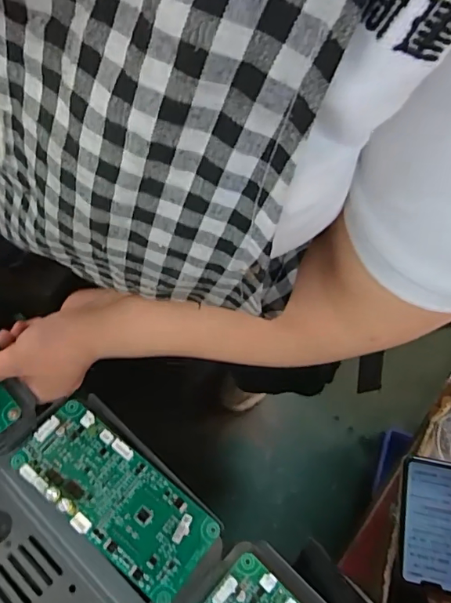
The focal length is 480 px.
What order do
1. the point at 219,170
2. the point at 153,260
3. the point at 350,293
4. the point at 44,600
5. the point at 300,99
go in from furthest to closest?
the point at 44,600
the point at 350,293
the point at 153,260
the point at 219,170
the point at 300,99

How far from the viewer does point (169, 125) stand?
136 millimetres

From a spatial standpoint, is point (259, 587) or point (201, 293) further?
point (259, 587)

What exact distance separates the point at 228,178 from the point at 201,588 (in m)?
0.274

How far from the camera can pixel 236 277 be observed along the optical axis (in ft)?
0.616

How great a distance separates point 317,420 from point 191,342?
906 mm

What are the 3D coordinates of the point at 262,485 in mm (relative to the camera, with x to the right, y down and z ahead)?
(80, 399, 1047)

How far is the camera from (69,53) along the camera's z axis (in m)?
0.142

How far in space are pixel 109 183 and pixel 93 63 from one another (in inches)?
1.42

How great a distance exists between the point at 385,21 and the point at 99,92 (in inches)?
3.13

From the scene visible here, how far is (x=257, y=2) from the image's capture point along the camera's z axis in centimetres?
10.7

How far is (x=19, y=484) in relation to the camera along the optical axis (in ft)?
1.102

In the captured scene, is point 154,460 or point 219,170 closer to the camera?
point 219,170

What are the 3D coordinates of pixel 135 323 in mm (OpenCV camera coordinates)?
(-54, 13, 292)

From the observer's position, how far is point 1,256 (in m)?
0.849

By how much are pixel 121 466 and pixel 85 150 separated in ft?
0.786

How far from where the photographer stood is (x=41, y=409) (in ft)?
1.145

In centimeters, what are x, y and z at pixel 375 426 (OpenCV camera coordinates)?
(33.0, 27.5, 108.0)

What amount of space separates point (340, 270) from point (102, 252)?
10.3 centimetres

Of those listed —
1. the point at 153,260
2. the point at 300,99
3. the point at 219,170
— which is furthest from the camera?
the point at 153,260

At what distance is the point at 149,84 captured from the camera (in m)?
0.129

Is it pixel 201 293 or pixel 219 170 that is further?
pixel 201 293

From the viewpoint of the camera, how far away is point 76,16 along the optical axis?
0.136 meters
